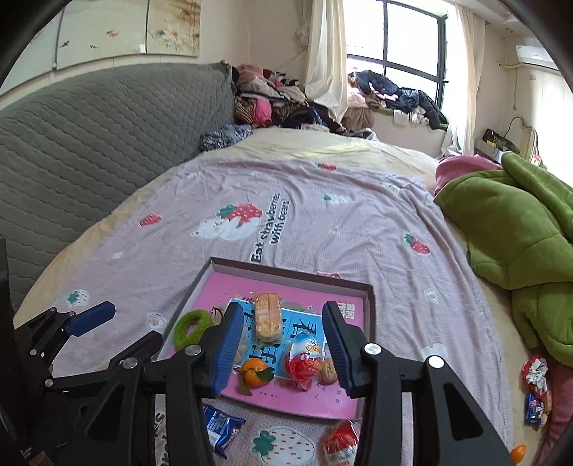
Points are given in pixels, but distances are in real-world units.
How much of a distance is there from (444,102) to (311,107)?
2.17 metres

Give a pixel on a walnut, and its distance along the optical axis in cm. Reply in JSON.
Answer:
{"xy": [328, 371], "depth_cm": 24.6}

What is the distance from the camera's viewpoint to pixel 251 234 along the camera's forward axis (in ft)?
1.60

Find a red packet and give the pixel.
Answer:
[340,445]

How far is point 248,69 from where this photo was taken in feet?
4.53

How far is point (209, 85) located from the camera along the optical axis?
1068 mm

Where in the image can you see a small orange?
(518,453)

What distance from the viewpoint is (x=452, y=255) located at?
1.330 ft

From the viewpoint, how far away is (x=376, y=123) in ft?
6.79

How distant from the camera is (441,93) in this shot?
6.201 feet

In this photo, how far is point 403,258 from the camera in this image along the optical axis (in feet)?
1.40

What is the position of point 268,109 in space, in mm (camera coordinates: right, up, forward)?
(-127, 1090, 1450)

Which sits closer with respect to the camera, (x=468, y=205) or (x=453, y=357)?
(x=453, y=357)

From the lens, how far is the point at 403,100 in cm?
184.9

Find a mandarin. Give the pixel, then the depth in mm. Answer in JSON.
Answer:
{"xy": [254, 371], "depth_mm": 243}

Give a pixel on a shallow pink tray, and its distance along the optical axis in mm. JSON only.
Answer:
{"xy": [287, 274], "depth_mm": 380}

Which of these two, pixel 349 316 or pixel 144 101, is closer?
pixel 349 316

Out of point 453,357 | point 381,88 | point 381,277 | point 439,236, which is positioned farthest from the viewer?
point 381,88

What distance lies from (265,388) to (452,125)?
3.07 m

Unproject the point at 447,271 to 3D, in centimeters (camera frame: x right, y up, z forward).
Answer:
(36.7, -4.6, 39.5)

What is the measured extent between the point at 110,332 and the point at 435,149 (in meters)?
3.12

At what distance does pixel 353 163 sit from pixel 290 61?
1877 mm

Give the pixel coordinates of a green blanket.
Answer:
[519, 226]
